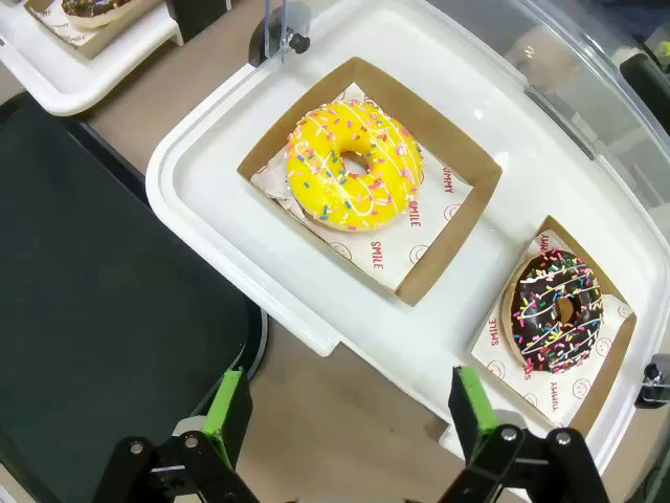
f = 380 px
Please tell me the depth of the surface at [186, 45] as seen from the camera.
(A) 0.55 m
(B) 0.27 m

(B)

distance from the surface at [88, 401] to the liner at [361, 246]?
(A) 0.37 m
(B) 0.22 m
(C) 0.13 m
(D) 0.61 m

(B)

How far does the surface at [29, 430] sit from the surface at [247, 126]?
(A) 0.29 m
(B) 0.18 m

(A)

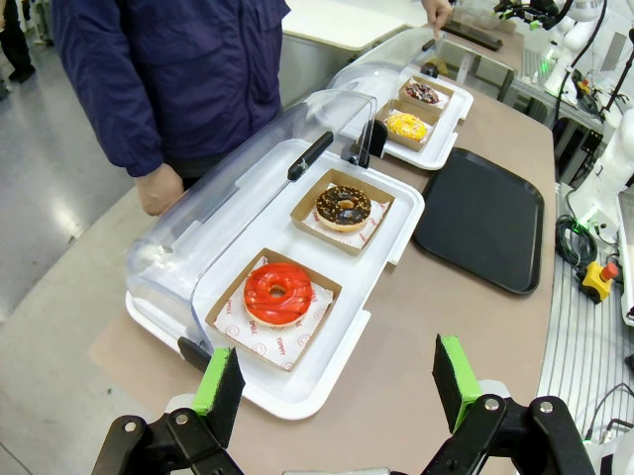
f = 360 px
Please tell me the depth of the white tray at [327, 380] as seen from the camera.
(A) 0.22 m
(B) 0.42 m
(C) 0.11 m

(B)

distance from the white tray at [327, 380] to the black tray at [480, 219]?
(A) 0.19 m
(B) 0.44 m
(C) 0.29 m

(B)

How far does the red donut at [278, 293] sit from the surface at [263, 245]?
(A) 0.16 m
(B) 0.41 m
(C) 0.10 m
(D) 0.25 m

(C)

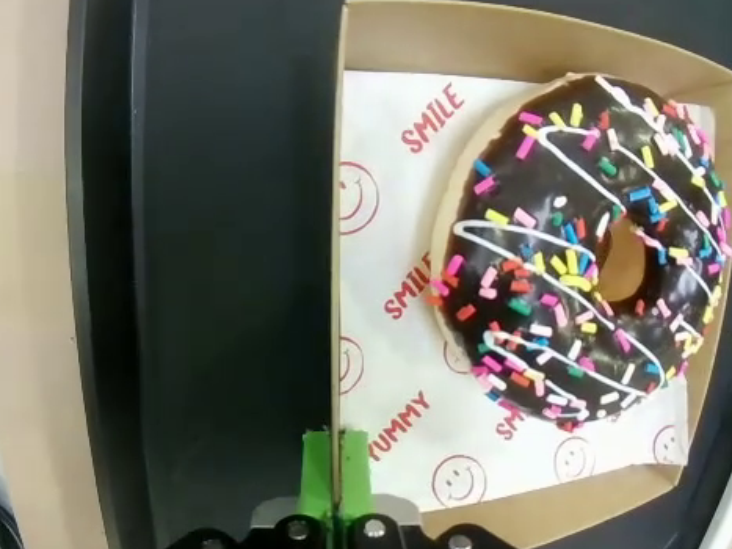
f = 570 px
Please tell me the depth of the sprinkled chocolate donut at [580, 251] as seen from the camera.
(A) 0.13 m
(B) 0.19 m
(C) 0.09 m
(D) 0.28 m

(A)

distance from the sprinkled chocolate donut at [580, 251] to the surface at [447, 234]?
(A) 0.05 m
(B) 0.03 m

(B)

How far does the surface at [8, 88] sit from the surface at [402, 298]?
(A) 0.66 m
(B) 0.21 m
(C) 0.37 m
(D) 0.12 m

(D)

